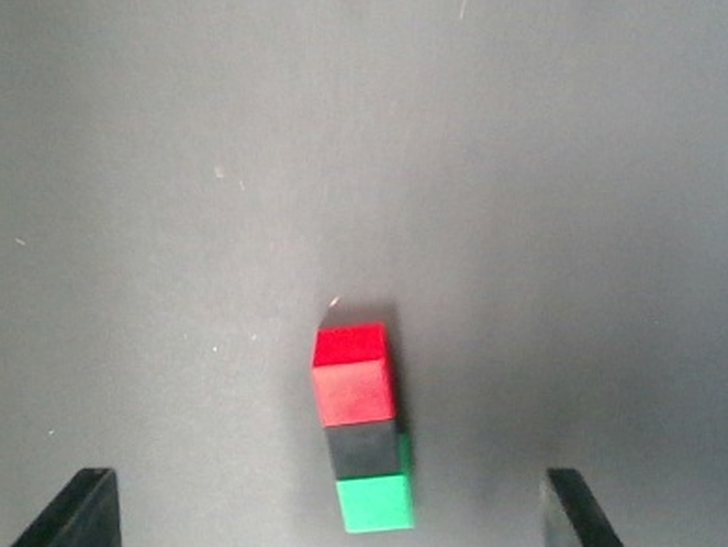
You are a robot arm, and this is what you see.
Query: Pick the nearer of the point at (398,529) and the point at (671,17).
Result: point at (671,17)
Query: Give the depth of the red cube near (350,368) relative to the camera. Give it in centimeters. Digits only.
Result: 33.1
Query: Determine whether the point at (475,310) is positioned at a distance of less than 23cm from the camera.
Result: Nope.
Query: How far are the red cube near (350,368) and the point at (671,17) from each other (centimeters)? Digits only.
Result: 20.6
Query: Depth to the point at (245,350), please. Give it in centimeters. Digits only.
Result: 37.1
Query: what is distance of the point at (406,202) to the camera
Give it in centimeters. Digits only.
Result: 34.0
